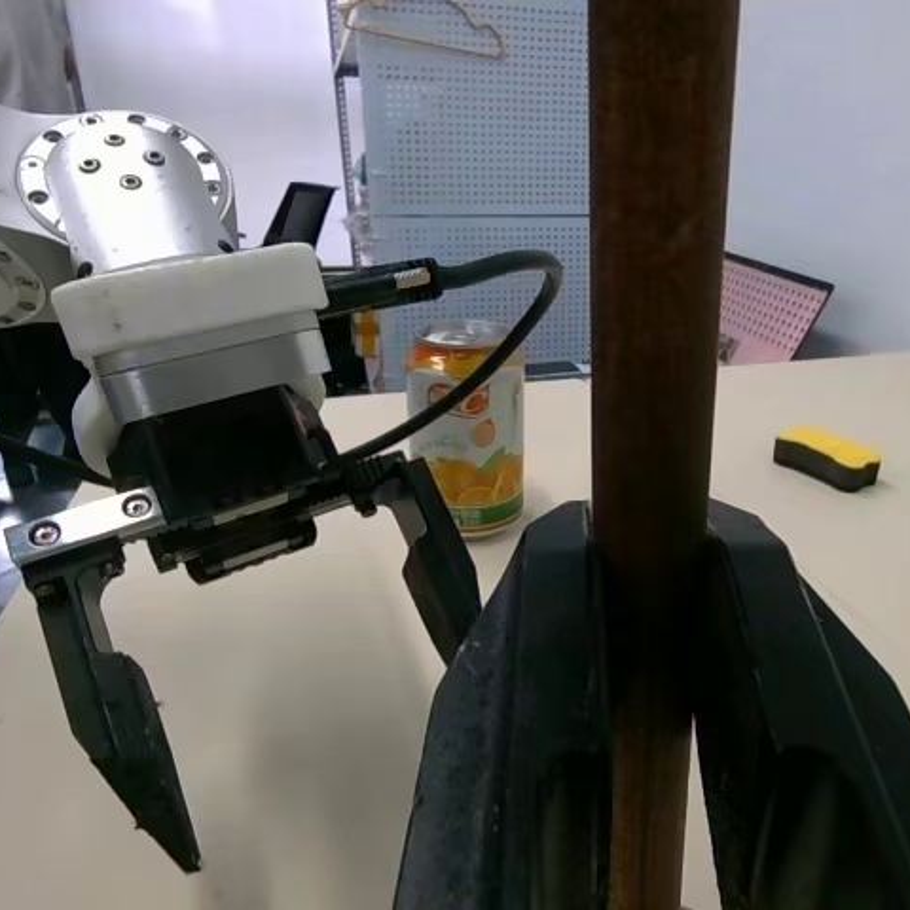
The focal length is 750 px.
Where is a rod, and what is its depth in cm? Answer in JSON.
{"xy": [662, 55], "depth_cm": 6.3}
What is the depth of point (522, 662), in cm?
6.4
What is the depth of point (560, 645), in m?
0.066
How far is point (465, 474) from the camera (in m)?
0.408
